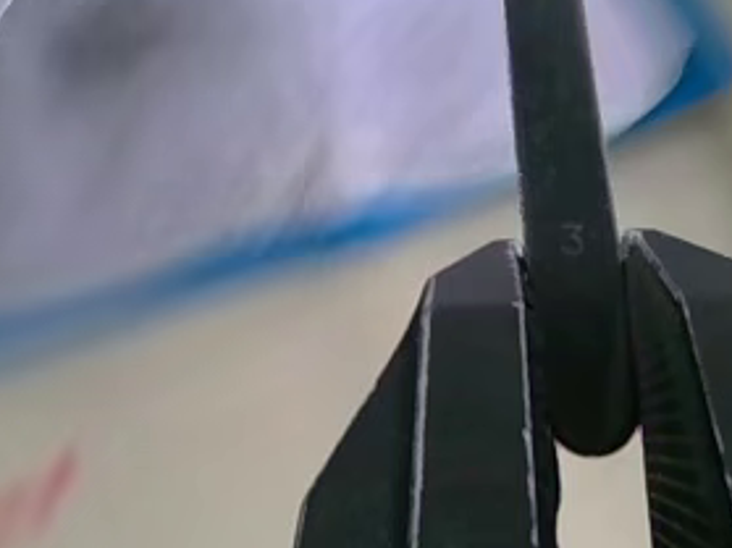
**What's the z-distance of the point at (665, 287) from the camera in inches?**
about 3.2 inches

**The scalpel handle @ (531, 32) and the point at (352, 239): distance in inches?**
about 4.7 inches

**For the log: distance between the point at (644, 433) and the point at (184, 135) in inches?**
about 6.4 inches

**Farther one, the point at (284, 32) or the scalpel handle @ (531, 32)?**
the point at (284, 32)

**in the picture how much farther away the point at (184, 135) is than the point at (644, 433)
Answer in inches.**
about 5.7 inches

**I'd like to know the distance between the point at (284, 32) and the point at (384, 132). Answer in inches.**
about 1.3 inches

